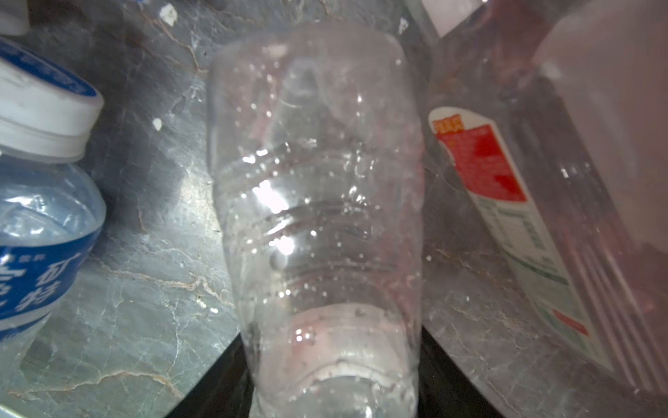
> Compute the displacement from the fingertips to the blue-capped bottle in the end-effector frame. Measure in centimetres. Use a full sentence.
The hand-frame displacement from the fingertips to the blue-capped bottle is 9 cm left, 5 cm up and 1 cm forward.
